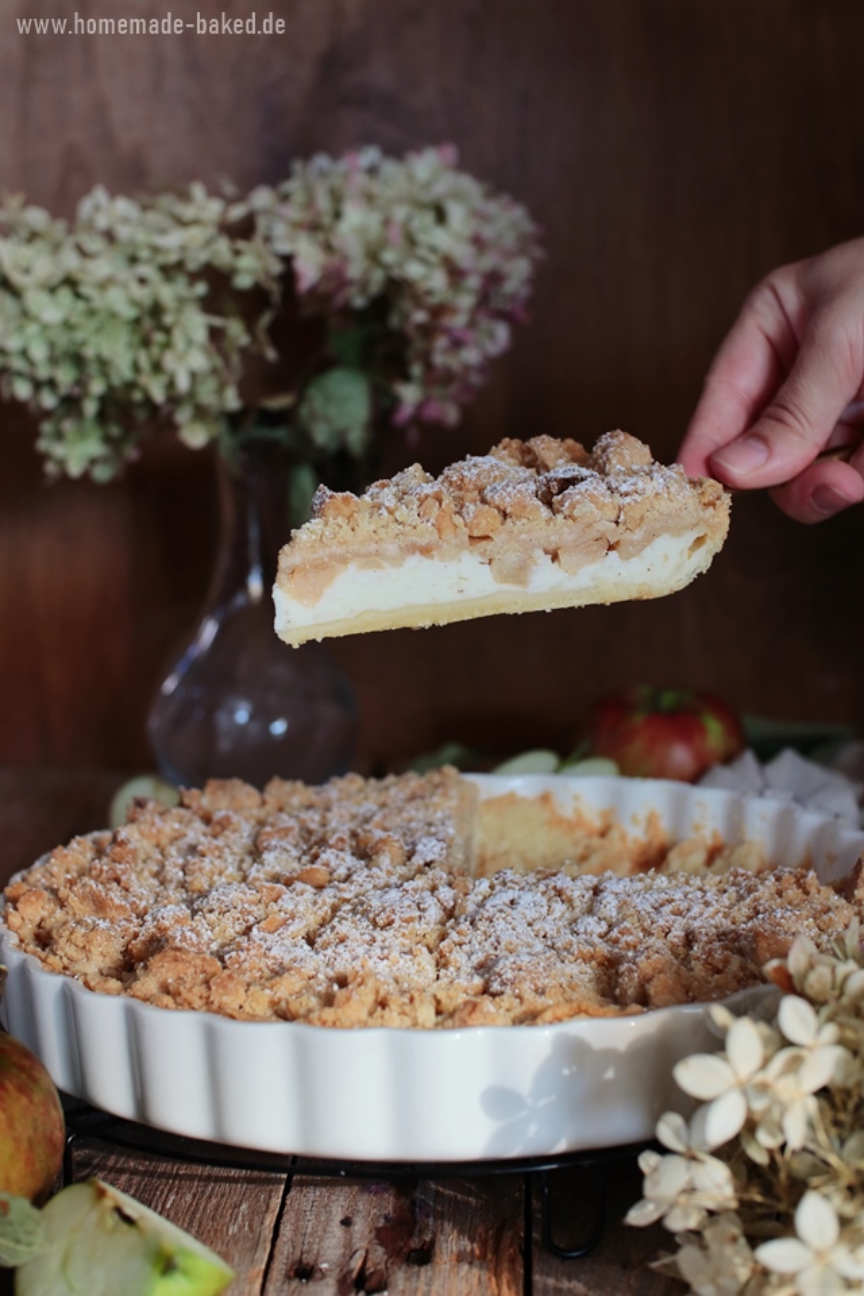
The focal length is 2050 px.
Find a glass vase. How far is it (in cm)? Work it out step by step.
Position in the image: (247, 658)
Endpoints: (250, 782), (253, 442)
Span in pixels = √((253 − 250)² + (782 − 442)²) = 340 px
Actual span ≈ 14.8 cm
Distance from the camera = focal length × actual span ÷ span in pixels = 2050 × 14.8 ÷ 340 = 89.2 cm
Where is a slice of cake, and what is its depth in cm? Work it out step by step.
Position in the image: (500, 537)
Endpoints: (277, 574), (726, 501)
Span in pixels = √((726 − 277)² + (574 − 501)²) = 455 px
Actual span ≈ 14.4 cm
Distance from the camera = focal length × actual span ÷ span in pixels = 2050 × 14.4 ÷ 455 = 64.9 cm
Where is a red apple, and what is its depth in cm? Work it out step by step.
Position in the image: (663, 732)
Endpoints: (583, 729), (743, 736)
Span in pixels = √((743 − 583)² + (736 − 729)²) = 160 px
Actual span ≈ 6.9 cm
Distance from the camera = focal length × actual span ÷ span in pixels = 2050 × 6.9 ÷ 160 = 88.4 cm
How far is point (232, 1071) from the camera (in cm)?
56.7
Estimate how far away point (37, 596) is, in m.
1.023
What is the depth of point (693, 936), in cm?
61.3
